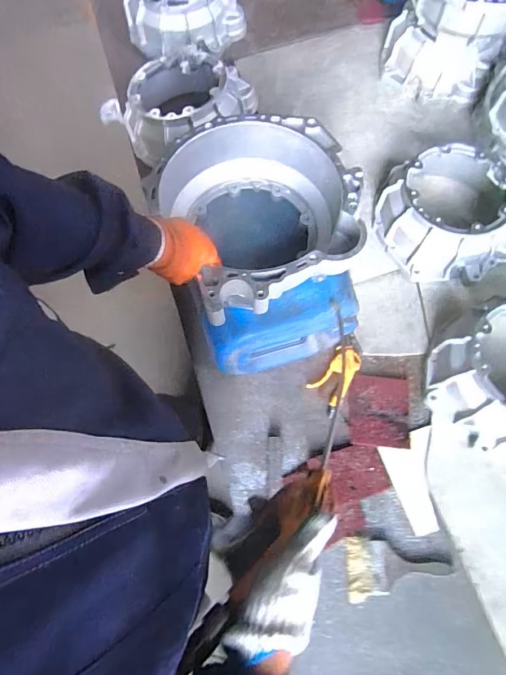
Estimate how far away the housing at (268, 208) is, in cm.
71.1
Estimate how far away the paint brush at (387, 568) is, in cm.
79.3
